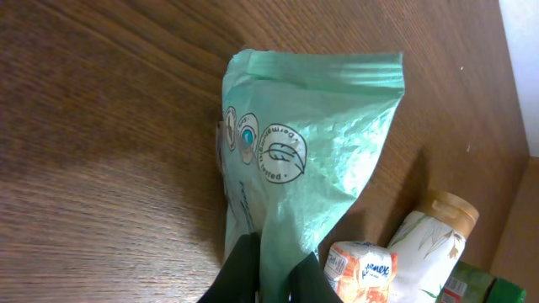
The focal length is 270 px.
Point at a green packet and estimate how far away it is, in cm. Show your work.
Pixel: (309, 103)
Edges: (307, 255), (312, 54)
Size in the image = √((312 − 307)² + (255 − 54)²) = 201 px
Actual size ≈ 5.8 cm
Depth = focal length × actual size / size in the image = 270 × 5.8 / 201 = 7.8 cm
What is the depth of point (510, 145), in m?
0.491
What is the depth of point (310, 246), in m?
0.074
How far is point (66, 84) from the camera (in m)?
0.086
